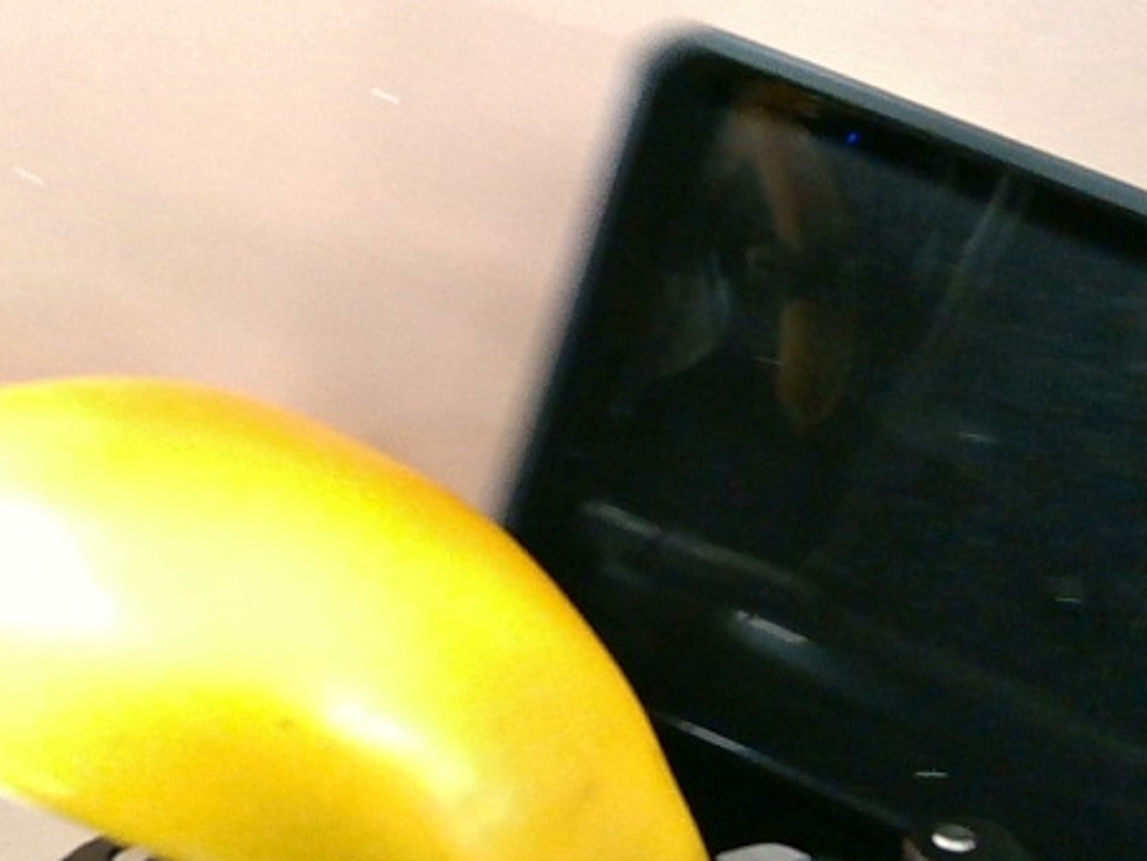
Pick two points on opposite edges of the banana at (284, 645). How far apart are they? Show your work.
Physical span ≈ 3.5 cm
Edges: (166, 858), (387, 461)
Apparent span = sqrt((387 - 166)^2 + (858 - 461)^2) = 454 px
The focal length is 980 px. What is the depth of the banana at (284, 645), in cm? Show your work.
Distance = focal length * physical span / apparent span = 980 * 3.5 / 454 = 7.6 cm
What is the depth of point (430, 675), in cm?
7.5
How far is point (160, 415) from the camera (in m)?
0.081
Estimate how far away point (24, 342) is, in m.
0.374
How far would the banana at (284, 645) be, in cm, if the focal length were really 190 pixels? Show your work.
Distance = focal length * physical span / apparent span = 190 * 3.5 / 454 = 1.5 cm
